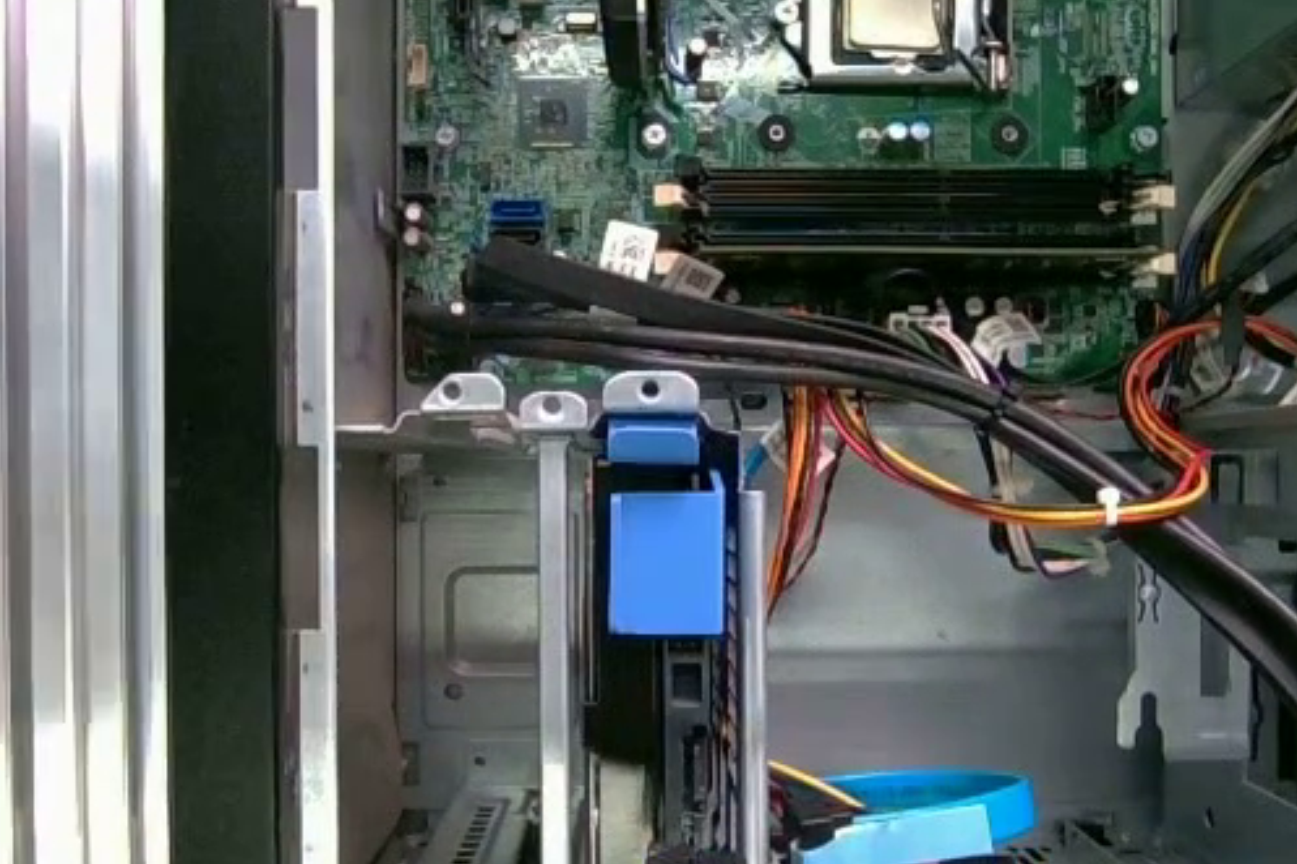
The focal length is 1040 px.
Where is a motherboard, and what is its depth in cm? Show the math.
Pixel: (854, 82)
Endpoints: (400, 112), (1162, 112)
Size in the image = 1162 - 400 = 762 px
True size ≈ 24.4 cm
Depth = focal length × true size / size in the image = 1040 × 24.4 / 762 = 33.3 cm
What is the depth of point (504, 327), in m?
0.269
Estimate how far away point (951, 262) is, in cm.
30.4
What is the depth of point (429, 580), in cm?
34.1
